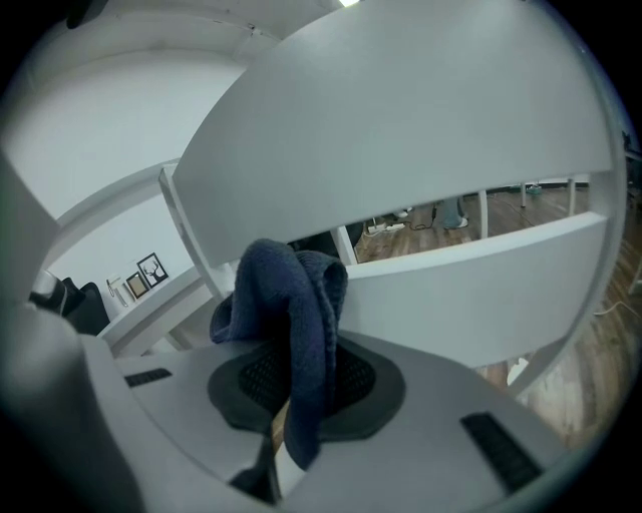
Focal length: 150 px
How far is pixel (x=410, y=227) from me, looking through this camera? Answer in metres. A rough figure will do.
Its depth is about 1.64 m.
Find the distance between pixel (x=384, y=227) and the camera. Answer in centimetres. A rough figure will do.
Approximately 194 cm.
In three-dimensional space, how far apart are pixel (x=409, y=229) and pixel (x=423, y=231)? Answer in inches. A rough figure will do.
They're about 8 in apart.
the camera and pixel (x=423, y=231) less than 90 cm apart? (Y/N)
N
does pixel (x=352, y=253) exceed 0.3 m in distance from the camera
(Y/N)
Y
